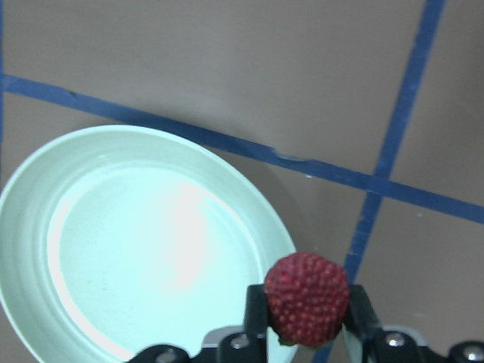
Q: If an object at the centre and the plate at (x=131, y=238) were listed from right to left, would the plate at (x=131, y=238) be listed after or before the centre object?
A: after
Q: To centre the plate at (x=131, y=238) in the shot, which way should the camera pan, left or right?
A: left
